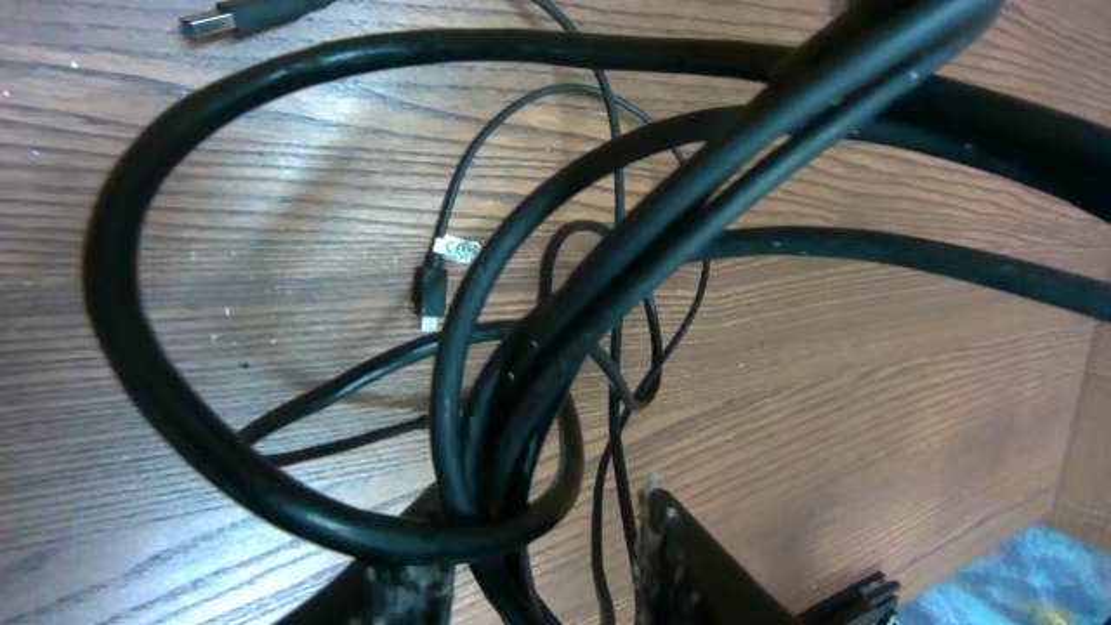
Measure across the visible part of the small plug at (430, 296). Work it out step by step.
Physical size: about 3.2 cm
Edge pixels: (430, 261), (430, 332)
Size in the image = 332 - 261 = 71 px
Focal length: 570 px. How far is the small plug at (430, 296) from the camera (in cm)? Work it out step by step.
Depth = focal length * physical size / size in the image = 570 * 3.2 / 71 = 25.7 cm
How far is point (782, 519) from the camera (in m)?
0.419
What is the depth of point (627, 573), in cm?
34.4
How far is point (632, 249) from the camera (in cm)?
7.4
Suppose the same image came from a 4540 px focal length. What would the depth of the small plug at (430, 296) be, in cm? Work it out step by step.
Depth = focal length * physical size / size in the image = 4540 * 3.2 / 71 = 204.6 cm
